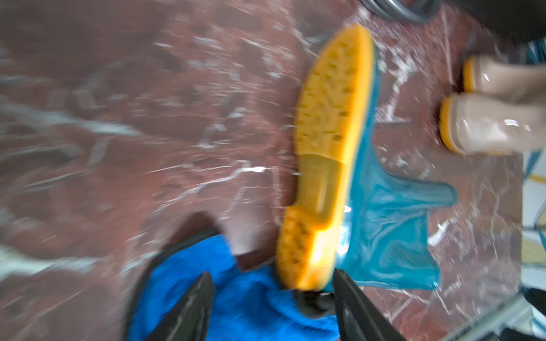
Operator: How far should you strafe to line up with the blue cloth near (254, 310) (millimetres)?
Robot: The arm's lateral step to align the jaws with the blue cloth near (254, 310) is 15 millimeters left.
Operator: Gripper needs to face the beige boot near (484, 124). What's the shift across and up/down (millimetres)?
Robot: In the plane at right angles to the fingers, the tool must move to align with the beige boot near (484, 124) by 330 millimeters right and 13 millimeters up.
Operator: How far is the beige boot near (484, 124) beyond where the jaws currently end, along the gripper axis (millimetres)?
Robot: Looking down the gripper's axis, the fingertips are behind the beige boot near (484, 124) by 231 millimeters.
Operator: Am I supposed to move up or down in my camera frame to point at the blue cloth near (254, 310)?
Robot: Judging by the wrist camera, the tool tip reaches alignment with the blue cloth near (254, 310) by moving down.
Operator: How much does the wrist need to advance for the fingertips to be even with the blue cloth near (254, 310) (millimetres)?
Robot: Along the tool axis, the blue cloth near (254, 310) sits beyond the tool tip by 33 millimeters.
